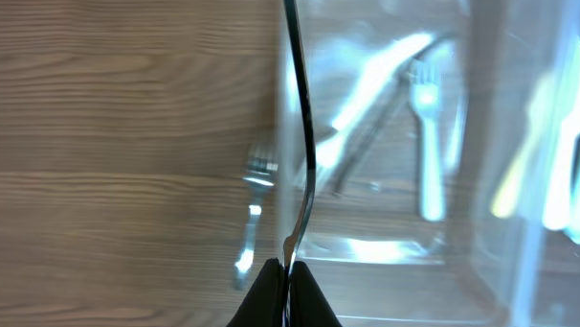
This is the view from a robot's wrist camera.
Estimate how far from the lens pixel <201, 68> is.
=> about 31.3 centimetres
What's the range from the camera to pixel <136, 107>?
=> about 32.3 centimetres
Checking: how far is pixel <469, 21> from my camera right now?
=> about 29.6 centimetres
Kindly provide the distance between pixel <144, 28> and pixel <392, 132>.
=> about 27.3 centimetres
